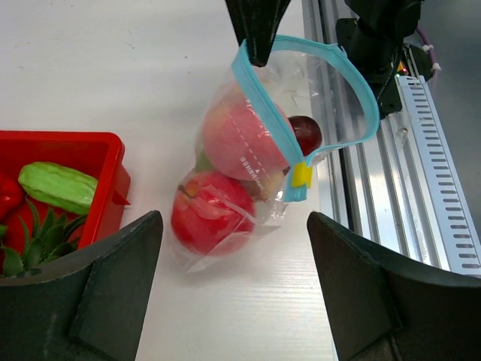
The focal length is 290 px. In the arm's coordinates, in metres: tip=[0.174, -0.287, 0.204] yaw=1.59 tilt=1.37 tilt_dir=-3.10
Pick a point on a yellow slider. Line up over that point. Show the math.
Yellow slider: pixel (301, 174)
Going straight down, the gripper lands at: (250, 286)
Gap right in the picture ≈ 0.036 m
Gap up in the picture ≈ 0.031 m
Picture right, in the arm's axes = (cos(yaw), sin(yaw)) = (cos(1.59), sin(1.59)) = (-0.019, 1.000)
Picture up, in the arm's axes = (-sin(yaw), cos(yaw)) = (-1.000, -0.019)
Move = gap right · picture right + gap up · picture up = 0.036 · (-0.019, 1.000) + 0.031 · (-1.000, -0.019) = (-0.032, 0.035) m
Goal = tip + move = (0.174, -0.287) + (-0.032, 0.035) = (0.142, -0.252) m
Length of the move = √((-0.032)² + 0.035²) = 0.047 m
Lined up already (within 0.02 m)? 0.047 ≥ 0.02, so no
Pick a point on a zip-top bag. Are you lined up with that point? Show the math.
Zip-top bag: pixel (259, 180)
Going straight down, the gripper lands at: (250, 286)
Gap right in the picture ≈ 0.011 m
Gap up in the picture ≈ 0.049 m
Picture right, in the arm's axes = (cos(yaw), sin(yaw)) = (cos(1.59), sin(1.59)) = (-0.019, 1.000)
Picture up, in the arm's axes = (-sin(yaw), cos(yaw)) = (-1.000, -0.019)
Move = gap right · picture right + gap up · picture up = 0.011 · (-0.019, 1.000) + 0.049 · (-1.000, -0.019) = (-0.049, 0.010) m
Goal = tip + move = (0.174, -0.287) + (-0.049, 0.010) = (0.125, -0.277) m
Length of the move = √((-0.049)² + 0.010²) = 0.050 m
Lined up (within 0.02 m)? 0.050 ≥ 0.02, so no
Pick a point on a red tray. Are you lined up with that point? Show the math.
Red tray: pixel (68, 142)
Going straight down, the gripper lands at: (250, 286)
Gap right in the picture ≈ -0.202 m
Gap up in the picture ≈ 0.140 m
Picture right, in the arm's axes = (cos(yaw), sin(yaw)) = (cos(1.59), sin(1.59)) = (-0.019, 1.000)
Picture up, in the arm's axes = (-sin(yaw), cos(yaw)) = (-1.000, -0.019)
Move = gap right · picture right + gap up · picture up = -0.202 · (-0.019, 1.000) + 0.140 · (-1.000, -0.019) = (-0.136, -0.205) m
Goal = tip + move = (0.174, -0.287) + (-0.136, -0.205) = (0.038, -0.492) m
Length of the move = √((-0.136)² + (-0.205)²) = 0.246 m
Lined up (within 0.02 m)? 0.246 ≥ 0.02, so no
